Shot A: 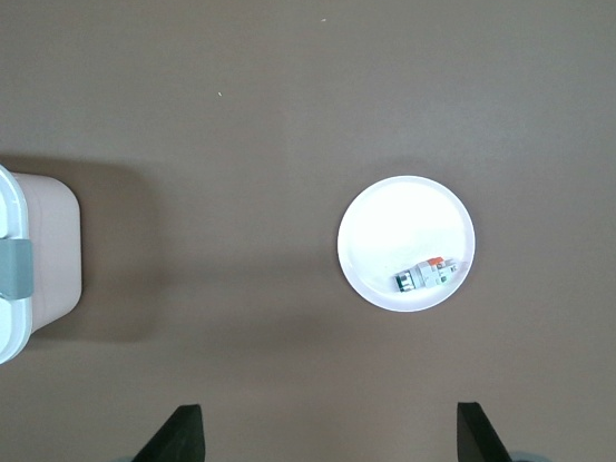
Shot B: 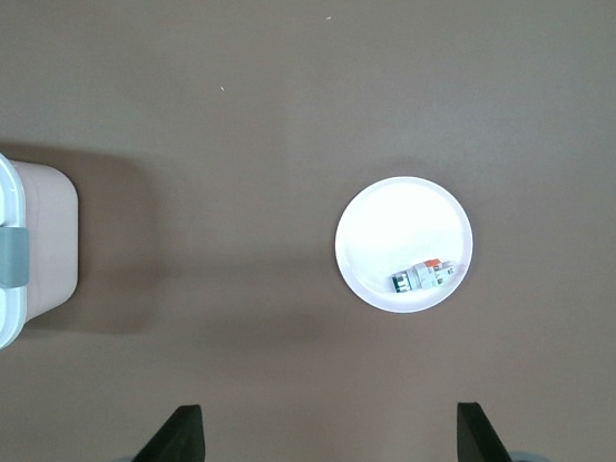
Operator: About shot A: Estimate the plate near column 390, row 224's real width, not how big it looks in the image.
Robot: That'd be about 0.187 metres.
